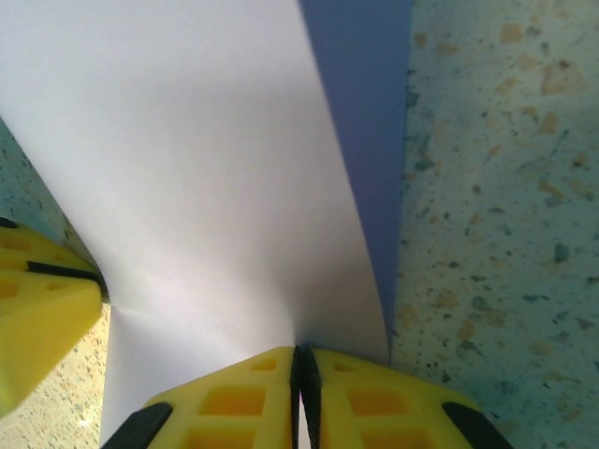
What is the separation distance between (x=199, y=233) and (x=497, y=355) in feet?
0.241

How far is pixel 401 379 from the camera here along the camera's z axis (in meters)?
0.071

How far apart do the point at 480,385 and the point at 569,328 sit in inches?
0.79

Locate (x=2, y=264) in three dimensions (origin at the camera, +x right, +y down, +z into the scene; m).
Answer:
(-0.093, 0.011, 0.113)

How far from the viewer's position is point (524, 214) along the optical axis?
2.38 inches

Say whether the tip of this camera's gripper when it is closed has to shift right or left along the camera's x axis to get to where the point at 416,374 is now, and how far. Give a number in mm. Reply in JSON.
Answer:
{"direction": "right", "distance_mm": 23}

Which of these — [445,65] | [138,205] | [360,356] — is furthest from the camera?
[138,205]

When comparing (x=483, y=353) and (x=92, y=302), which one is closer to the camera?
(x=483, y=353)

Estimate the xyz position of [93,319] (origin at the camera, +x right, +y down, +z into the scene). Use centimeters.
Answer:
(-7.0, 3.1, 12.3)

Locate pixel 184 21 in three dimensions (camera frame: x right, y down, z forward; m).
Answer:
(-0.025, -0.046, 0.080)

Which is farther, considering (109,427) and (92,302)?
(109,427)

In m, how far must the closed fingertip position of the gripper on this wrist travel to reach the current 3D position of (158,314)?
0.054

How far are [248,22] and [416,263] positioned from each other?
0.058 m

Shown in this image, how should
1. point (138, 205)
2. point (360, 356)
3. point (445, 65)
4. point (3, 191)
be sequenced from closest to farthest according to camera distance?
point (445, 65) < point (360, 356) < point (138, 205) < point (3, 191)

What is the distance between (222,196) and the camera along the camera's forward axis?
8.9 cm

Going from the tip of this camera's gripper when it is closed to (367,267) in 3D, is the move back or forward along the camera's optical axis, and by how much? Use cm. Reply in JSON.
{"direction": "back", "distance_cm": 1.7}

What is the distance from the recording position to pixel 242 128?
0.080 metres

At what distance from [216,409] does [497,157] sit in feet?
0.224

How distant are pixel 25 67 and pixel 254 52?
0.090m

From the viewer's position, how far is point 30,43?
0.361ft

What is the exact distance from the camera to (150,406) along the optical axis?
0.063 metres

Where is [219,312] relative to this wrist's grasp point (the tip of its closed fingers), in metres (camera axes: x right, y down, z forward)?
(-0.024, -0.011, 0.010)

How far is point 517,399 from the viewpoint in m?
0.069

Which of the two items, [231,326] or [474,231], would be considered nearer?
[474,231]

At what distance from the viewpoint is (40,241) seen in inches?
5.09

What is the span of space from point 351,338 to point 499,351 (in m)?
0.030

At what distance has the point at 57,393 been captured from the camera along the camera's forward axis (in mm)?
177
